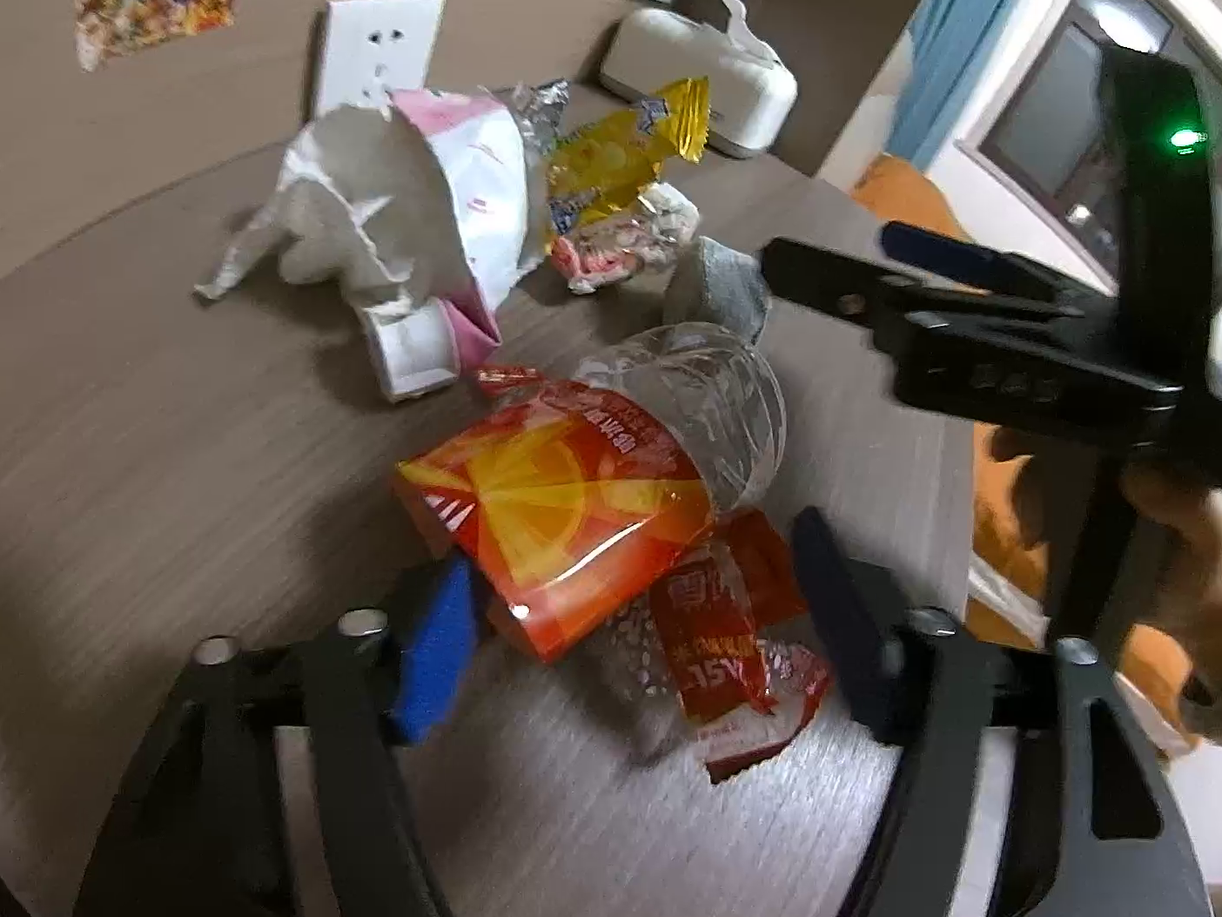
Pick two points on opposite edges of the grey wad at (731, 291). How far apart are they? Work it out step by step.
Real span ~ 4.2 cm
Endpoints: (671, 277), (768, 300)
Span in pixels = sqrt((768 - 671)**2 + (300 - 277)**2) = 100 px
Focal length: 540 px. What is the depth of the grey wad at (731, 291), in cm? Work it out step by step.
Distance = focal length * real span / span in pixels = 540 * 4.2 / 100 = 22.7 cm
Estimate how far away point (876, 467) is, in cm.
24.3
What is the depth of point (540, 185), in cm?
20.3
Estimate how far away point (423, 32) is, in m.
0.26
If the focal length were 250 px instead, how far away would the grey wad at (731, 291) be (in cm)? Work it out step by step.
Distance = focal length * real span / span in pixels = 250 * 4.2 / 100 = 10.5 cm
